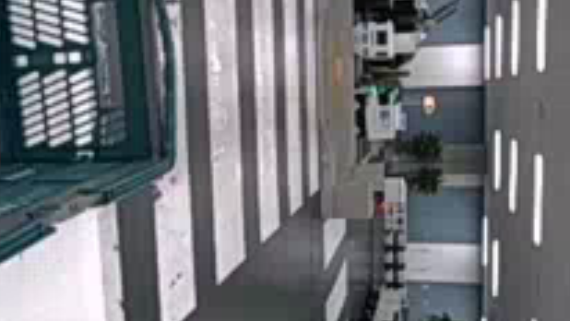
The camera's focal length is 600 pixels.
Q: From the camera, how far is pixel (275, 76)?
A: About 183.2 in from the camera.
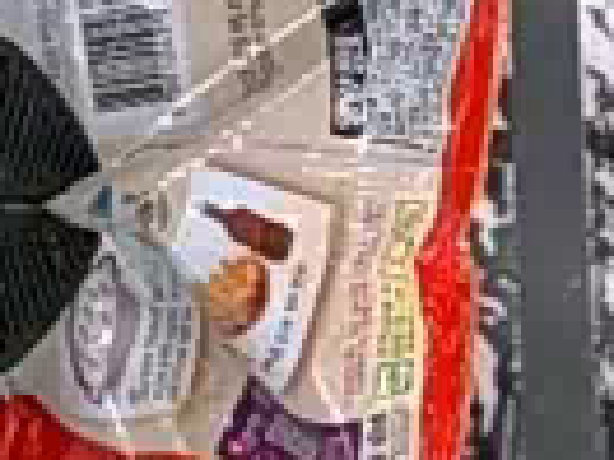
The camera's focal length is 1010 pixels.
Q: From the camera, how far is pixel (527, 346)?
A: About 83.2 in from the camera.
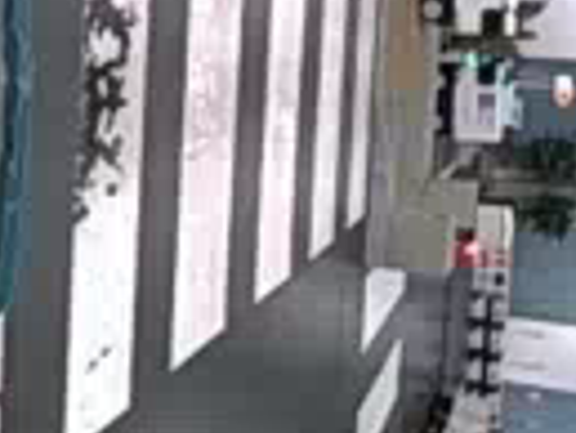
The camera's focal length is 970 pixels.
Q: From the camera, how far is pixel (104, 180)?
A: About 102.1 in from the camera.
